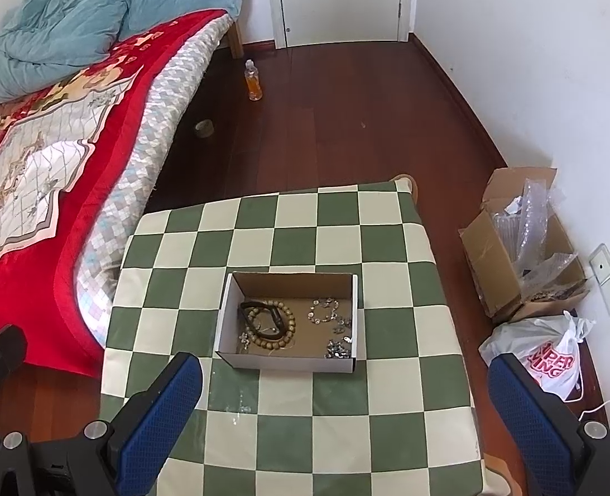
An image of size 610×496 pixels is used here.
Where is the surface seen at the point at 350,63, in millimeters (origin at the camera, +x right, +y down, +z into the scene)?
(250, -1120, 1860)

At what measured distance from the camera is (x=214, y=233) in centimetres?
61.2

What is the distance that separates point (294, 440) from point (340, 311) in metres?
0.198

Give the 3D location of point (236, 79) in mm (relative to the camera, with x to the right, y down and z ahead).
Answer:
(-437, -1017, 1882)

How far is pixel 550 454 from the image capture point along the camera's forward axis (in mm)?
57

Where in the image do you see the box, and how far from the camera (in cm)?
(289, 320), 49.6 cm

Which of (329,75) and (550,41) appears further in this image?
(329,75)

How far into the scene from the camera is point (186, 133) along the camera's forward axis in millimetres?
1594

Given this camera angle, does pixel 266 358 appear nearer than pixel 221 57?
Yes

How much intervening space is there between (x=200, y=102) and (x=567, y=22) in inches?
69.32

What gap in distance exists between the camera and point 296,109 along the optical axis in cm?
159.3

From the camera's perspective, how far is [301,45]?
2098 mm

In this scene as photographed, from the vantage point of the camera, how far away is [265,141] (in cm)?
146.1

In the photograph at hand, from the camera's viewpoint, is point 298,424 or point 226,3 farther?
point 226,3

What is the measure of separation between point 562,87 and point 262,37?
196.4cm

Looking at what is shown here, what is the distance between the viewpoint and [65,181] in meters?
0.724

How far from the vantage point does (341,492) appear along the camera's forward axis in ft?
1.149

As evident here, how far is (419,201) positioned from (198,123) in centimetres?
109.0
